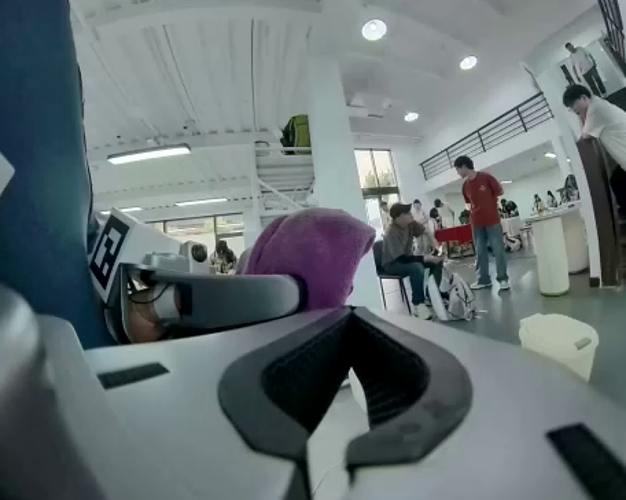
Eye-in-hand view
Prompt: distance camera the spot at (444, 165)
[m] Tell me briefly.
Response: Somewhere near 6.44 m.

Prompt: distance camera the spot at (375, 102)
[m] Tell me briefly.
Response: Somewhere near 5.52 m.

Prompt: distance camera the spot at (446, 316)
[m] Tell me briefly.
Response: Somewhere near 1.59 m.

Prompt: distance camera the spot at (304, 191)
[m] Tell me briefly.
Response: Somewhere near 2.29 m.

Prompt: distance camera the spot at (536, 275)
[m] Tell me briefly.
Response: Somewhere near 1.68 m.

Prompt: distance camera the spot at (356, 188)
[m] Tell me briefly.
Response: Somewhere near 1.27 m.

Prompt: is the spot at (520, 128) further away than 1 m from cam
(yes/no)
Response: Yes.

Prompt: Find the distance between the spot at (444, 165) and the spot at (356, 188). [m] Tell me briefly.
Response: Around 7.53 m, point to point.

